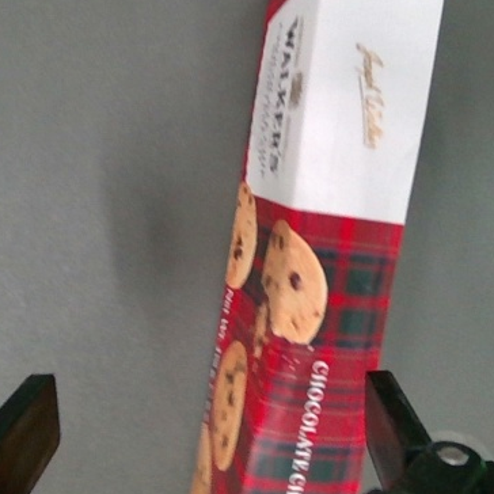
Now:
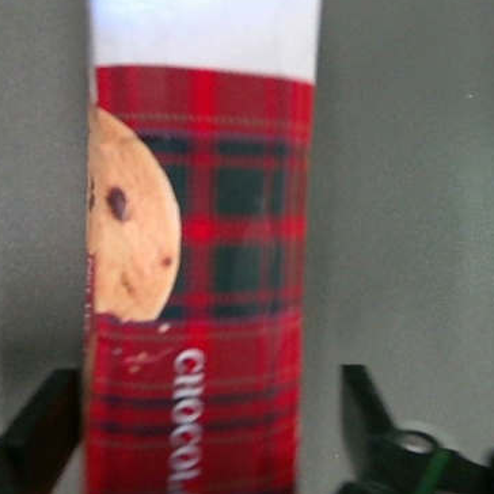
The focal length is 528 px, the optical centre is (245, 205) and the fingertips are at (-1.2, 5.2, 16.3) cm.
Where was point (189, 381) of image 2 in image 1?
[318, 378]
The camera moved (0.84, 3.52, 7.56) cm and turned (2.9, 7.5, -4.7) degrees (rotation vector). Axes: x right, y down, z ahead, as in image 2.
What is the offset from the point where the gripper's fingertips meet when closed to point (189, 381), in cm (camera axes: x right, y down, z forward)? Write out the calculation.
In image 1: (318, 378)
Lens distortion: small
Corrected for the turn = (318, 378) rotated by (-2.9, -7.5, 4.7) degrees = (234, 409)
Disparity in x = 234 - 189 = 45 px
Pixels from centre = 234 - 245 = -11 px
Depth = (focal length * move right - pixels from centre * move ahead) / disparity = (528 * 0.84 - (-11) * 7.56) / 45 = (443.52 - (-83.16)) / 45 = 526.68 / 45 = 11.7 cm
Right of the camera = (x - centre x) * depth / focal length = (189 - 245) * 11.7 / 528 = -1.2 cm
Down from the camera = (y - centre y) * depth / focal length = (381 - 205) * 11.7 / 528 = 3.9 cm
Offset = (right, down, depth) - fingertips = (-1.2, 3.9, 11.7) - (-1.2, 5.2, 16.3) = (0.0, -1.3, -4.6) cm
Between the fingers? no
